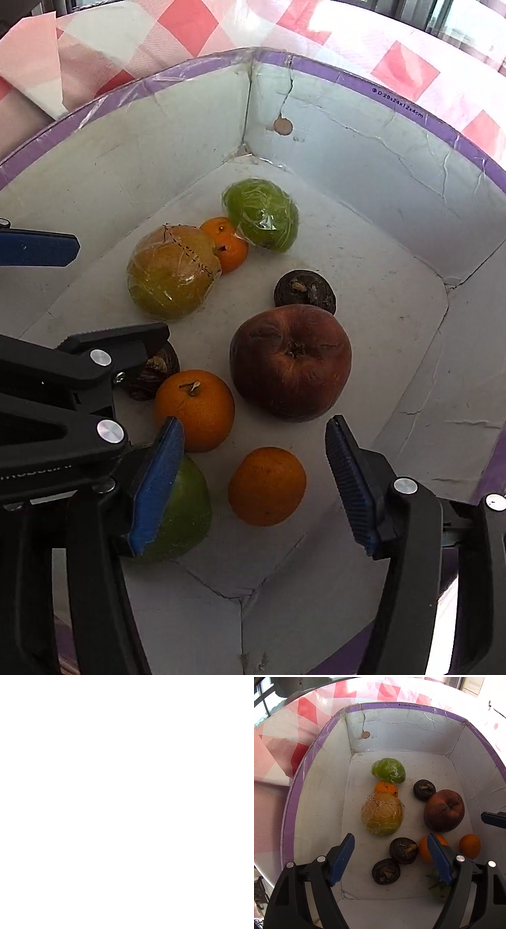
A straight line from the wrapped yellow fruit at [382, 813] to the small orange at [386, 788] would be 46 millimetres long.
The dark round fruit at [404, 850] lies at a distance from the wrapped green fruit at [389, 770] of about 118 millimetres.
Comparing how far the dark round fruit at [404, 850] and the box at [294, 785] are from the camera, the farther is the dark round fruit.
